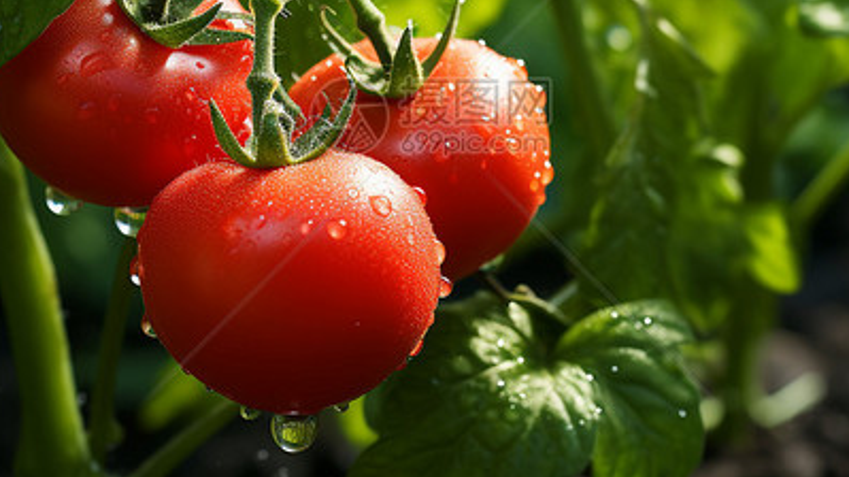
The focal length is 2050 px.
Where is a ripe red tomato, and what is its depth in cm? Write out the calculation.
Pixel: (290, 280)
Edge pixels: (139, 277), (441, 280)
Apparent size = √((441 - 139)² + (280 - 277)²) = 302 px
Physical size ≈ 6.3 cm
Distance = focal length · physical size / apparent size = 2050 · 6.3 / 302 = 42.8 cm
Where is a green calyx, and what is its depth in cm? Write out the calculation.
Pixel: (281, 133)
Edge pixels: (218, 141), (350, 118)
Apparent size = √((350 - 218)² + (141 - 118)²) = 134 px
Physical size ≈ 2.8 cm
Distance = focal length · physical size / apparent size = 2050 · 2.8 / 134 = 42.8 cm
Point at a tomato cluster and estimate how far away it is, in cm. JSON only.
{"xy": [294, 226], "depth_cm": 42.2}
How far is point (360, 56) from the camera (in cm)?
46.4
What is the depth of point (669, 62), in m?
0.585
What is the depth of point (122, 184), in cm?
45.5
